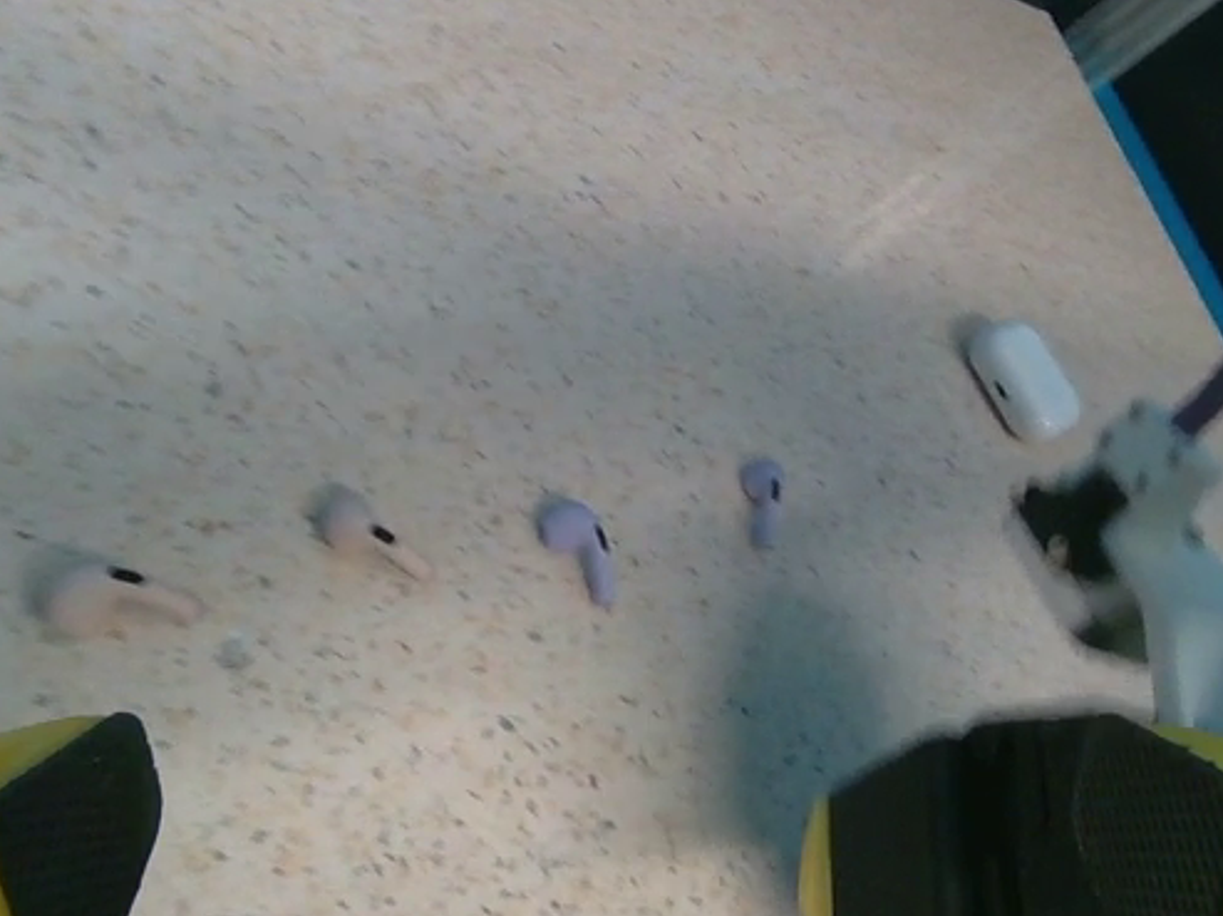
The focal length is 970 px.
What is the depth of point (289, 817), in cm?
21.9
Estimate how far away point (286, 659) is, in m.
0.235
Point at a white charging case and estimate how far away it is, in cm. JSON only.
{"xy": [1013, 363], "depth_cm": 44.1}
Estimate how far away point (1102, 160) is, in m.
0.665
